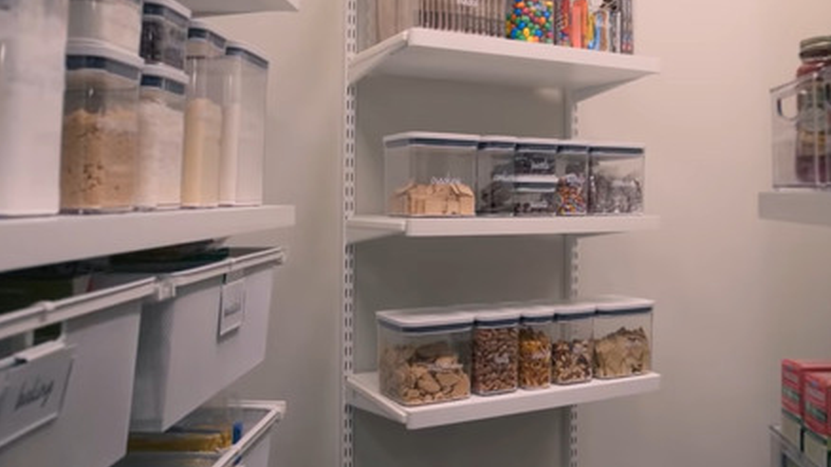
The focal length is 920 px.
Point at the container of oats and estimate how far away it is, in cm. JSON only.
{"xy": [99, 128], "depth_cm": 83.5}
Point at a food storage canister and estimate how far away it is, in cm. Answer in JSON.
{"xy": [14, 67], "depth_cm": 71.5}
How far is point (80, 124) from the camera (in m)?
0.824
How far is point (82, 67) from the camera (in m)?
0.824
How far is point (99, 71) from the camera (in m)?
0.832
